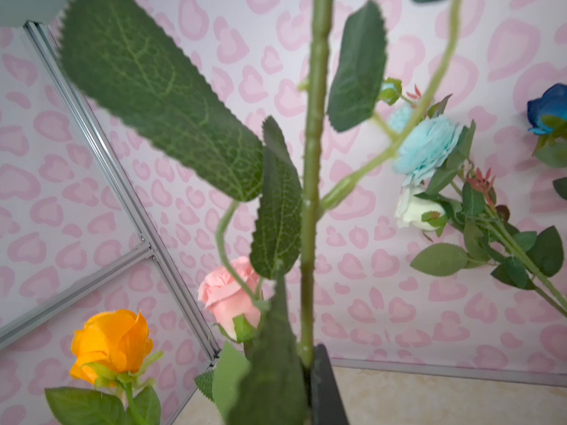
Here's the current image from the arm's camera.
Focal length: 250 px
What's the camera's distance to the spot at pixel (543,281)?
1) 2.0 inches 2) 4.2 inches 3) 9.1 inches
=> 3)
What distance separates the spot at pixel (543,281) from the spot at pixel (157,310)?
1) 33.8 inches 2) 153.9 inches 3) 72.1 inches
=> 1)
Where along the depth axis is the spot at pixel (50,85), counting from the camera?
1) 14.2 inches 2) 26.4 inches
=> 2)
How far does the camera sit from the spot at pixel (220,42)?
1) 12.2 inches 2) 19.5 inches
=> 2)
